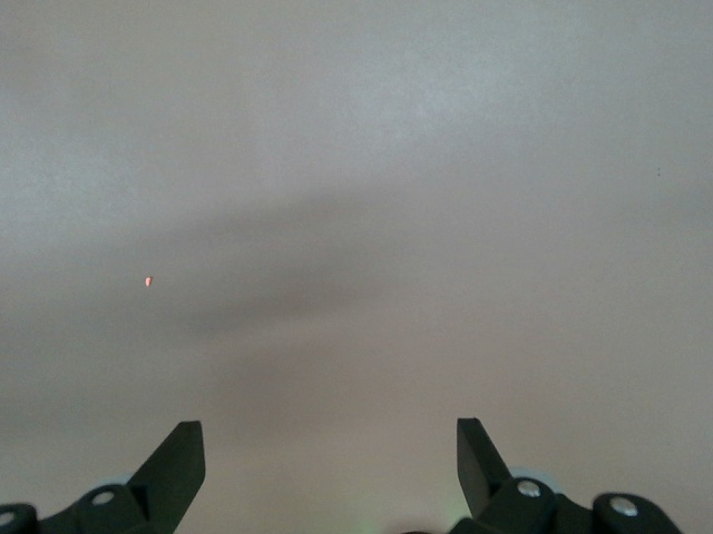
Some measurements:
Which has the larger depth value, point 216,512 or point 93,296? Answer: point 216,512
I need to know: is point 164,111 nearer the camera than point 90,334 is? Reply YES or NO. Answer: YES
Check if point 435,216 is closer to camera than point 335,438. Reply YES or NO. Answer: YES
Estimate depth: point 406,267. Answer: ~55.5 cm
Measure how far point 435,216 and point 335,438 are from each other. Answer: ~35.3 cm
